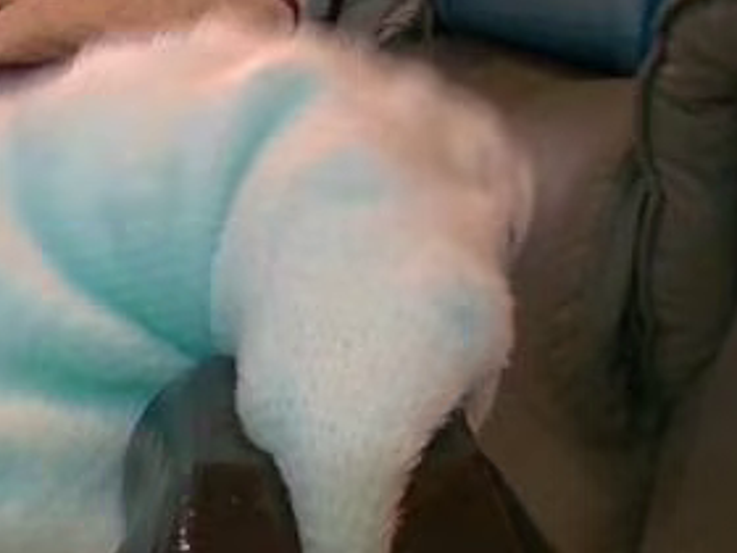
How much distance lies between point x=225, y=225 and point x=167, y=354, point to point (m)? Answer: 0.015m
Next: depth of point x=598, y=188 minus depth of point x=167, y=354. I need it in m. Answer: 0.558m
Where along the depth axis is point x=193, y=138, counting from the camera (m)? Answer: 0.107m
